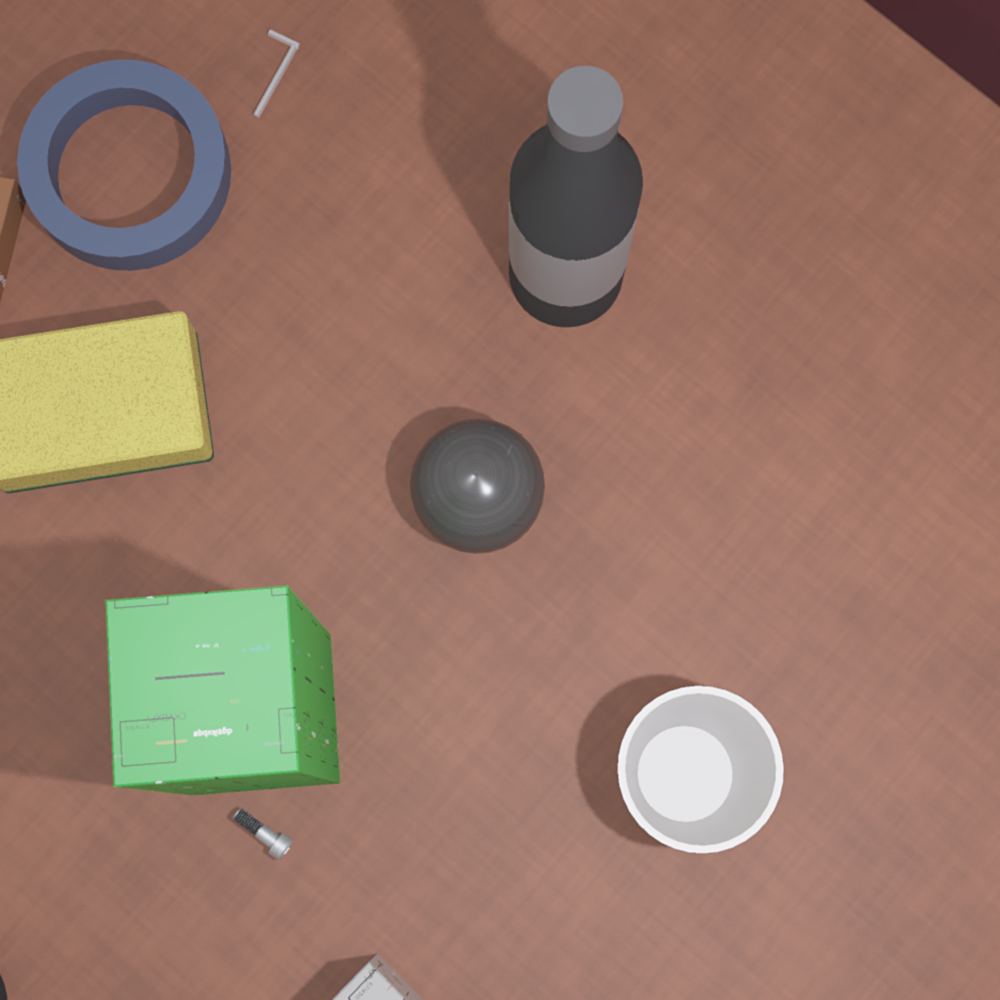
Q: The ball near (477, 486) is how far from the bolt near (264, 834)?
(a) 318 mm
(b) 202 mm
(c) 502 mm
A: (b)
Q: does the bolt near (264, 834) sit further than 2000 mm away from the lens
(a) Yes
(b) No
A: (b)
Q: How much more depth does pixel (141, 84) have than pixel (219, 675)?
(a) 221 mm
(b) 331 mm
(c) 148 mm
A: (a)
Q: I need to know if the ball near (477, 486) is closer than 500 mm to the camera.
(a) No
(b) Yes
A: (a)
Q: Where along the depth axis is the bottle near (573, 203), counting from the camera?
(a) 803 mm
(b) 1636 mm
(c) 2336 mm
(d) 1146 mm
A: (a)
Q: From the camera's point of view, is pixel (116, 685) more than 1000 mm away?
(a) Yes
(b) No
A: (b)
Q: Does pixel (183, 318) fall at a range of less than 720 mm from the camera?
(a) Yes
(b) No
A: (b)
